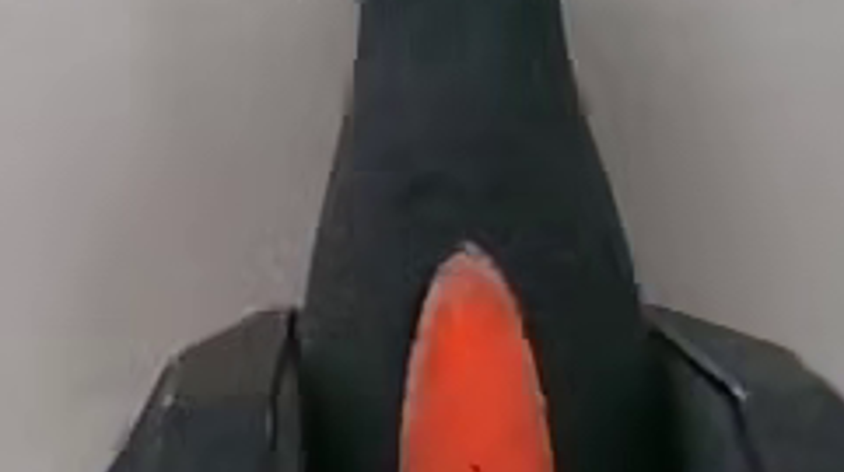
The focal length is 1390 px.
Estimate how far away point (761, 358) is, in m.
0.080
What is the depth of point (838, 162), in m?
0.105
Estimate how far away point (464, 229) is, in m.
0.082
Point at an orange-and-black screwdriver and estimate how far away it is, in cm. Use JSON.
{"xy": [481, 459], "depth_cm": 7.6}
